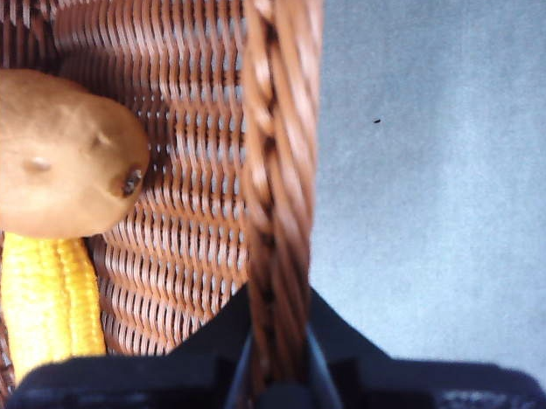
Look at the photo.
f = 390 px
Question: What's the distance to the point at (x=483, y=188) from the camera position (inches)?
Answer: 11.9

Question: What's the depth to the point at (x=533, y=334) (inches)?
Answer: 12.0

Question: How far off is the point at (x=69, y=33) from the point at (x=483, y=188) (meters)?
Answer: 0.294

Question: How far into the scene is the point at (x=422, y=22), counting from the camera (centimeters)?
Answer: 29.7

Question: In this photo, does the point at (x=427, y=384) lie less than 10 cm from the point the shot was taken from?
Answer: yes

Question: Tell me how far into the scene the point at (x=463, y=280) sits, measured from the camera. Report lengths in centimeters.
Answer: 31.2

